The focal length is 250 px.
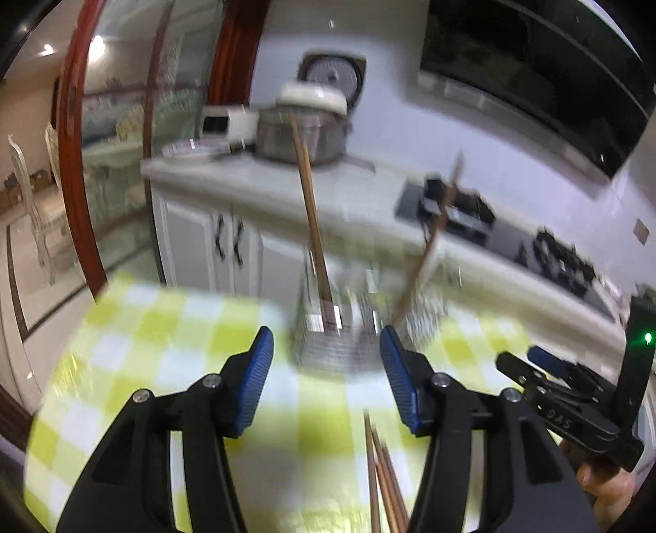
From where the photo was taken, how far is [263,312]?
13.82 inches

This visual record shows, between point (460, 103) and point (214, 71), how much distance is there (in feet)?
3.38

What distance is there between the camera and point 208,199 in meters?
0.59

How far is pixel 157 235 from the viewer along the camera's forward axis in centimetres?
76.2

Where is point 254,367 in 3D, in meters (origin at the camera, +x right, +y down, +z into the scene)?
(-0.028, 0.038, 0.091)

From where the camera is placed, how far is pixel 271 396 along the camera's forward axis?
24.9 cm

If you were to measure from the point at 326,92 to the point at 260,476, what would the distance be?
0.82m

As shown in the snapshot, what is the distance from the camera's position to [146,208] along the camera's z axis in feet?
2.73

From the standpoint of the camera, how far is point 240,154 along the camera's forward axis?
0.78 m

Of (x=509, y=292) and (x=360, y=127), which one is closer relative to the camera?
(x=509, y=292)

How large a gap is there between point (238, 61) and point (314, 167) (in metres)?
0.75

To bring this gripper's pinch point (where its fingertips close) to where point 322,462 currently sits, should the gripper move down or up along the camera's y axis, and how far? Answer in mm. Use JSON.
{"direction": "down", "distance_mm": 154}

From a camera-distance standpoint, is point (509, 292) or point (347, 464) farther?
point (509, 292)

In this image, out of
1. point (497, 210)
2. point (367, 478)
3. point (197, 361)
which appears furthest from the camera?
point (497, 210)

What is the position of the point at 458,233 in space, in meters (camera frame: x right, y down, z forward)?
(0.291, -0.080, 0.503)

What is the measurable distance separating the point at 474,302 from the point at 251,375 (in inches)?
20.36

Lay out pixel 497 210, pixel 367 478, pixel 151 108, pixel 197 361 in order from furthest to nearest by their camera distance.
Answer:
pixel 497 210
pixel 151 108
pixel 197 361
pixel 367 478

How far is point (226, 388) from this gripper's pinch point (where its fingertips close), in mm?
65

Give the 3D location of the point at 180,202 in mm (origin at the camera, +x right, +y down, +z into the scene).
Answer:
(-432, -199, 637)

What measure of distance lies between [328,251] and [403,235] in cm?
16.9

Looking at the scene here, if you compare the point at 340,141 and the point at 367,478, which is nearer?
the point at 367,478

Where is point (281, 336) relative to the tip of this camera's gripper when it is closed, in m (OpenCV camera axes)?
(-0.061, 0.053, 0.192)

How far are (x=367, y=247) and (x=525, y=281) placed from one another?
1.134 ft

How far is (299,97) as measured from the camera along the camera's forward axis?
0.59m

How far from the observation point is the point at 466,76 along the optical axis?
553 mm

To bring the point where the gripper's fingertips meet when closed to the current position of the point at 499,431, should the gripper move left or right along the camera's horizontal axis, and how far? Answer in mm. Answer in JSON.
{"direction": "right", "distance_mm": 50}

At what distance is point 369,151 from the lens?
3.044ft
